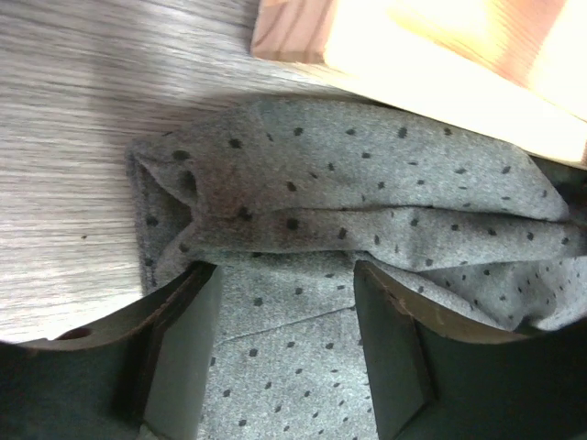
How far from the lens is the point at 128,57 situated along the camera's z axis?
11.2 centimetres

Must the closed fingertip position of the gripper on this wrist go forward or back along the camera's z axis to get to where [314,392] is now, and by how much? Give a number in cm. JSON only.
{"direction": "forward", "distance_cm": 4.1}

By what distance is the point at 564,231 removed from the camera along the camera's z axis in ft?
0.68

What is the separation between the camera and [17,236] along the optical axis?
0.12m

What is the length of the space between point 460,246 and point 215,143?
13.8 centimetres

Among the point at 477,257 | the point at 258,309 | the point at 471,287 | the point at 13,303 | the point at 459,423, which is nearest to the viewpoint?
the point at 459,423

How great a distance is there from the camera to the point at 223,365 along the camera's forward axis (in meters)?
0.16

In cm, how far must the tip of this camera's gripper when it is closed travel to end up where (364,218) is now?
4.1

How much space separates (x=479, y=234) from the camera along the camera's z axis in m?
0.19

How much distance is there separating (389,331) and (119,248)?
10.0 centimetres

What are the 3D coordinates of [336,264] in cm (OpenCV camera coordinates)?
(1.9, 1.9, 16.0)

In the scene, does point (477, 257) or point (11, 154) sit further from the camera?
point (477, 257)

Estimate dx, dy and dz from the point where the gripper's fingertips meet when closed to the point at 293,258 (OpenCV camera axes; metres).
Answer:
(0.003, -0.003, 0.002)

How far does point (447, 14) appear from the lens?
0.12 m

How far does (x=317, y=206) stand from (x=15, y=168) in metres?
0.10

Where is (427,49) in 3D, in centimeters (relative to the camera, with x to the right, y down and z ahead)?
(3.8, -4.9, 10.2)

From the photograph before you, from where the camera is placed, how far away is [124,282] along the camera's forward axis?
0.457ft

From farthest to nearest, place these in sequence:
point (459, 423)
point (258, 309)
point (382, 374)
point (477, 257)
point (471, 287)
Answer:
point (471, 287) > point (477, 257) > point (258, 309) > point (382, 374) > point (459, 423)

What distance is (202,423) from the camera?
0.15 meters

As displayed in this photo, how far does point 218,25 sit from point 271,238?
0.08m

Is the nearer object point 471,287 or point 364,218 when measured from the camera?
point 364,218

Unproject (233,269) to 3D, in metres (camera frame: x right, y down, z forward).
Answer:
(-0.025, 0.019, 0.147)

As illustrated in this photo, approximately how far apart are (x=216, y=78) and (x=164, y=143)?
30mm

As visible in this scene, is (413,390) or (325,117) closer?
(413,390)

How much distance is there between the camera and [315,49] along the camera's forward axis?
0.09 m

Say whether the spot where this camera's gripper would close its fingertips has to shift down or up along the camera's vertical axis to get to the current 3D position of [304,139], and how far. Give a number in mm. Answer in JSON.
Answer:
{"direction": "up", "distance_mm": 51}

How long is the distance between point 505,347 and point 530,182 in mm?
167
